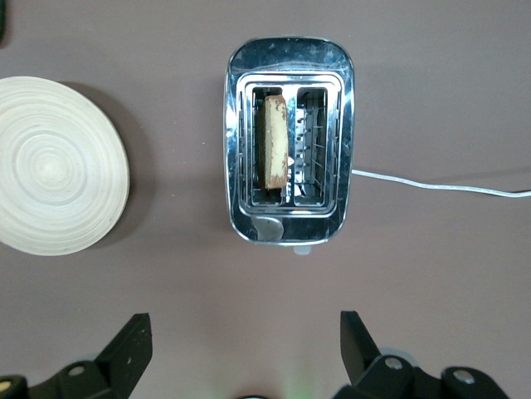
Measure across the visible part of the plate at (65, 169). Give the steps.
Physical size ≈ 28.9 cm
Opposite edges: (64, 86), (64, 253)
Size in the image = 253 − 86 = 167 px
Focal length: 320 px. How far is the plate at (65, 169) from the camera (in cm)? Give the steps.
Depth = focal length × physical size / size in the image = 320 × 28.9 / 167 = 55.4 cm
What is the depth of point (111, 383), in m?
0.113
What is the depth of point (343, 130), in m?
0.379
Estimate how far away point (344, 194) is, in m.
0.396
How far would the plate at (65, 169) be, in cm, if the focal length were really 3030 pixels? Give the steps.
Depth = focal length × physical size / size in the image = 3030 × 28.9 / 167 = 524.4 cm
